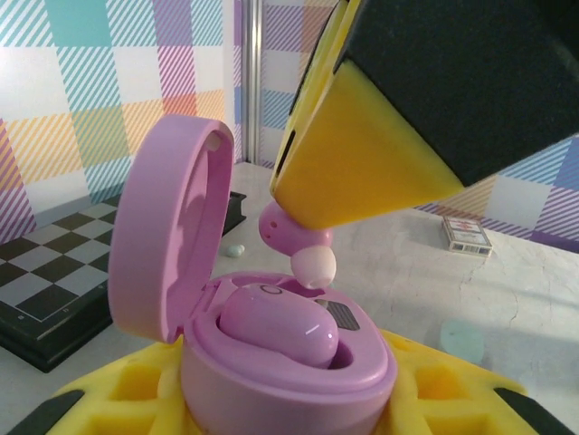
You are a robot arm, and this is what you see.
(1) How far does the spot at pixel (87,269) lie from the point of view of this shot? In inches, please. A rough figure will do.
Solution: The camera is 15in from the spot at pixel (87,269).
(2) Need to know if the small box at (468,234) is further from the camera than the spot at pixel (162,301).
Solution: Yes
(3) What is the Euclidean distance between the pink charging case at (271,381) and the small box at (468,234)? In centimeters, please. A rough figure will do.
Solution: Around 59cm.
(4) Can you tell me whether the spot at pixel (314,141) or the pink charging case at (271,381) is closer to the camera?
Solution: The pink charging case at (271,381) is the nearer one.
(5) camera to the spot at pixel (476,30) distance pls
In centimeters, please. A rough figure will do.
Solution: Roughly 6cm.
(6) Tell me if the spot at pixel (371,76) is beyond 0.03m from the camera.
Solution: Yes
